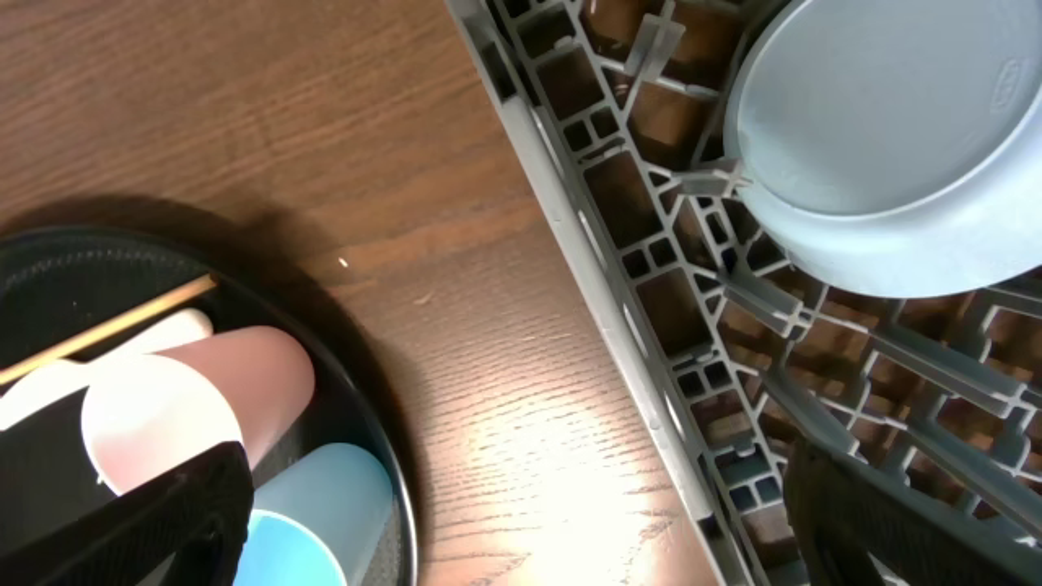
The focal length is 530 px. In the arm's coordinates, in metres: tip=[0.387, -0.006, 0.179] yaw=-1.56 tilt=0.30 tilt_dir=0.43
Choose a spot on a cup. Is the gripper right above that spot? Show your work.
Cup: pixel (189, 397)
Spot straight below the gripper: (561, 301)
Gap right in the image ≈ -0.160 m
Gap up in the image ≈ -0.035 m
Image right, in the arm's axes = (cos(yaw), sin(yaw)) = (cos(-1.56), sin(-1.56)) = (0.011, -1.000)
Image up, in the arm's axes = (-sin(yaw), cos(yaw)) = (1.000, 0.011)
Move = gap right × image right + gap up × image up = -0.160 × (0.011, -1.000) + (-0.035) × (1.000, 0.011) = (-0.037, 0.160) m
Goal = tip + move = (0.387, -0.006) + (-0.037, 0.160) = (0.350, 0.154) m
Length of the move = √((-0.037)² + 0.160²) = 0.164 m
Lined up (within 0.02 m)? 0.164 ≥ 0.02, so no
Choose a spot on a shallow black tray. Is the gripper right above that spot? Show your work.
Shallow black tray: pixel (82, 274)
Spot straight below the gripper: (561, 301)
Gap right in the image ≈ -0.283 m
Gap up in the image ≈ 0.008 m
Image right, in the arm's axes = (cos(yaw), sin(yaw)) = (cos(-1.56), sin(-1.56)) = (0.011, -1.000)
Image up, in the arm's axes = (-sin(yaw), cos(yaw)) = (1.000, 0.011)
Move = gap right × image right + gap up × image up = -0.283 × (0.011, -1.000) + 0.008 × (1.000, 0.011) = (0.005, 0.283) m
Goal = tip + move = (0.387, -0.006) + (0.005, 0.283) = (0.392, 0.277) m
Length of the move = √(0.005² + 0.283²) = 0.283 m
Lined up (within 0.02 m)? 0.283 ≥ 0.02, so no
